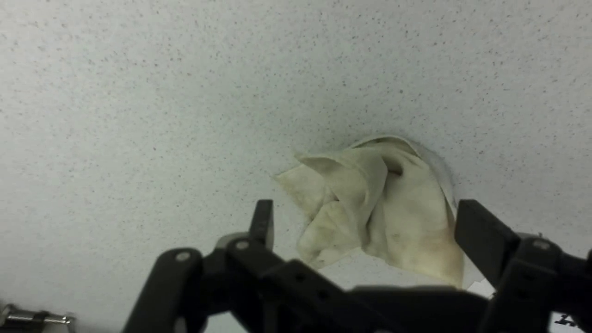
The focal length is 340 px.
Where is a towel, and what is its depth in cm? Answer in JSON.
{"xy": [368, 190], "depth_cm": 29.4}
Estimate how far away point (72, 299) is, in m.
0.45
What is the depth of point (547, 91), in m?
0.28
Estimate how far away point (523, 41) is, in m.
0.27
